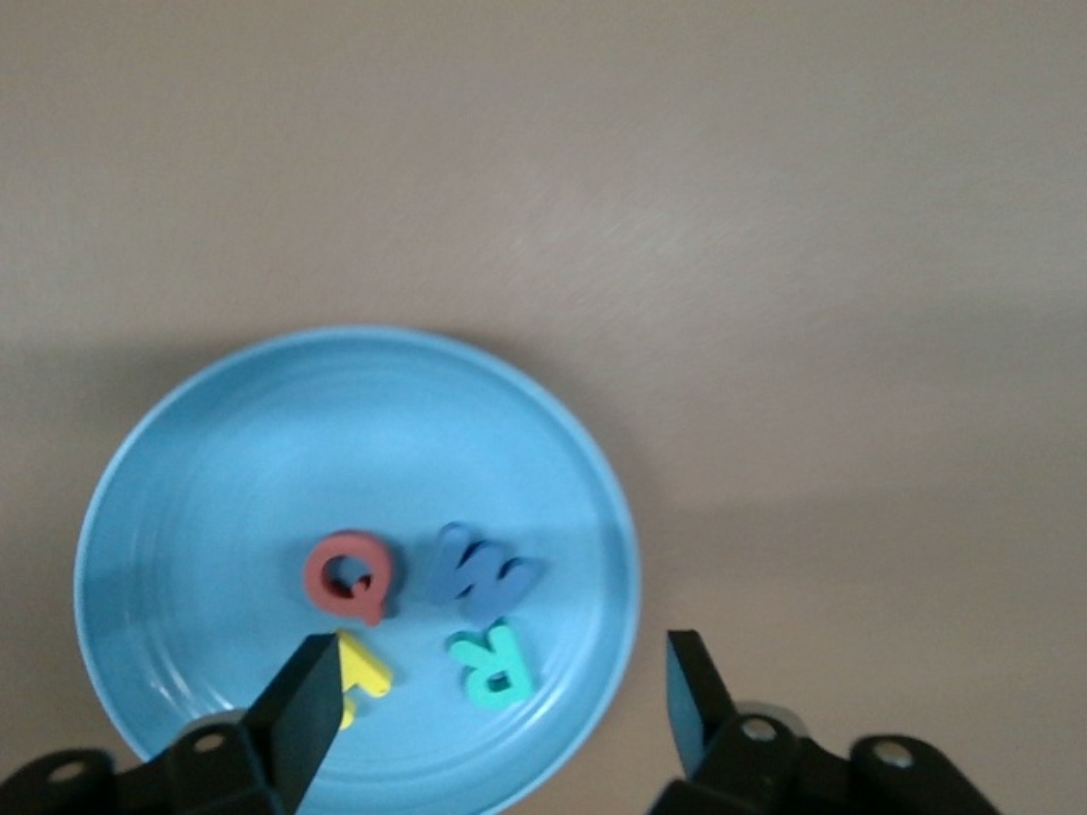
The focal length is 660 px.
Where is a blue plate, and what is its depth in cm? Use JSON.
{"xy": [398, 433], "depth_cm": 24.5}
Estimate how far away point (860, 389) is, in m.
0.27
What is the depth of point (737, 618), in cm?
27.8
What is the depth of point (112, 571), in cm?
23.1
